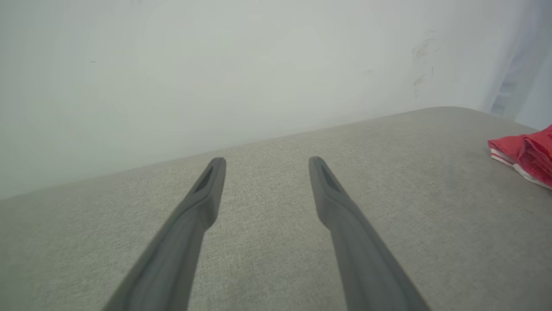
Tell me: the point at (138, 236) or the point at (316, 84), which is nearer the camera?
the point at (138, 236)
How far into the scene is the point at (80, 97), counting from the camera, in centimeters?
roughly 41.0cm
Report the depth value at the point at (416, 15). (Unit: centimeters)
roughly 57.8cm
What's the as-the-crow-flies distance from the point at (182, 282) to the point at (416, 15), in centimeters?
roughly 78.1cm
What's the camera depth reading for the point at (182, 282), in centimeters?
roughly 6.2cm
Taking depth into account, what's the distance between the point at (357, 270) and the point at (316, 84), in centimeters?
roughly 55.5cm
